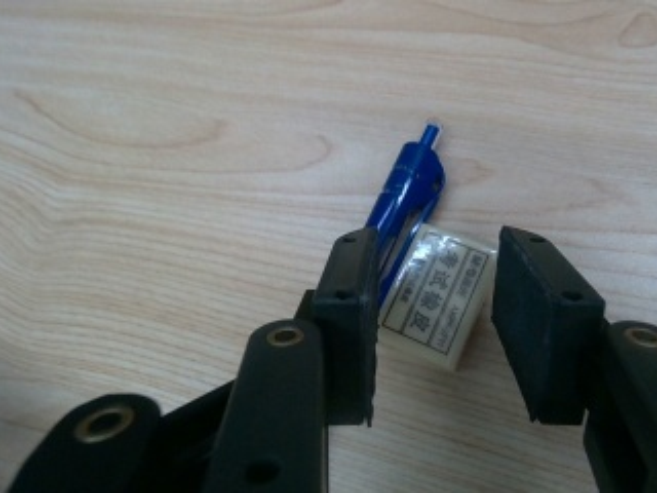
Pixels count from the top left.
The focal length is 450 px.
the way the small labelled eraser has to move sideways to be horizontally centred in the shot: left.
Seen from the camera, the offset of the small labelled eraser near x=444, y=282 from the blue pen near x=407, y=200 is 9 millimetres right, 22 millimetres down and 13 millimetres back.
